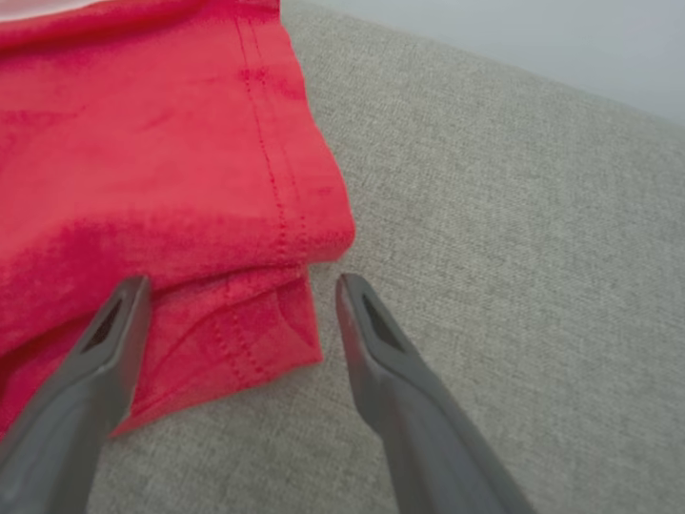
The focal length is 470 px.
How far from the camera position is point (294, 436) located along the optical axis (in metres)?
0.106

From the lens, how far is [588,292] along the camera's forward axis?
0.491 feet

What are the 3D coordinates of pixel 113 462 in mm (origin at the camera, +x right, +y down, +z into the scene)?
(-48, 44, 94)

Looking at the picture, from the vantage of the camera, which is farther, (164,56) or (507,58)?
(507,58)

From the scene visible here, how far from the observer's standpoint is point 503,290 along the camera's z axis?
142 millimetres

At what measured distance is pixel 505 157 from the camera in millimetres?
177

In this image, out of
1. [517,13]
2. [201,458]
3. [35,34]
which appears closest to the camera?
[201,458]

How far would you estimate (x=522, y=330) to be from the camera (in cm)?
13.7

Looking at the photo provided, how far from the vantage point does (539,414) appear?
0.125 metres

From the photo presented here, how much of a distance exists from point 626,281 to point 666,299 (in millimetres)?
13

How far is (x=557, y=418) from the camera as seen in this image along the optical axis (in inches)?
4.95

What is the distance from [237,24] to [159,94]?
0.133ft

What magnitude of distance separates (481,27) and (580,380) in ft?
0.943

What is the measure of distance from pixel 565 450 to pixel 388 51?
16.1 cm

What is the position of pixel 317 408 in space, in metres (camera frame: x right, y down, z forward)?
(-0.006, 0.035, 0.111)

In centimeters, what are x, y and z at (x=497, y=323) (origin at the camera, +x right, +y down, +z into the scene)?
(4.1, 1.8, 13.6)

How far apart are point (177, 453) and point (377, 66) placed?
0.162m

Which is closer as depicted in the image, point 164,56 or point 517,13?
point 164,56

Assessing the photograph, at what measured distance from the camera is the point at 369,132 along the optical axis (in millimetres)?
167

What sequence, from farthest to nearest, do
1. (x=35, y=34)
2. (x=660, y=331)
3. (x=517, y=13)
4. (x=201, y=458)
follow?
(x=517, y=13) → (x=660, y=331) → (x=35, y=34) → (x=201, y=458)

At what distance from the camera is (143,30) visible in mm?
138

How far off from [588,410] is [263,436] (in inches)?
3.21

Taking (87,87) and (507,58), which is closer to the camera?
(87,87)
